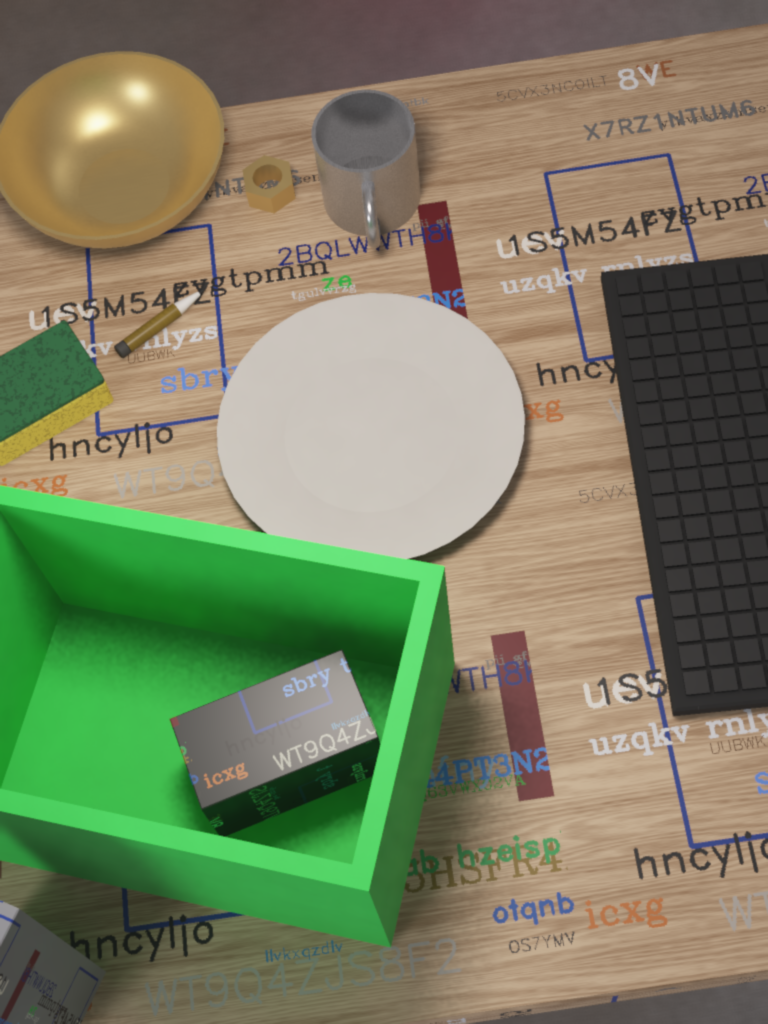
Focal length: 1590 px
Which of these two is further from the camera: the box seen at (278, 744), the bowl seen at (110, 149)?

bowl

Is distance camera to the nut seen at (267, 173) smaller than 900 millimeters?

no

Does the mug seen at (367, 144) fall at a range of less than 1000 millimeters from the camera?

no

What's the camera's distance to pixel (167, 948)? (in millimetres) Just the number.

1042

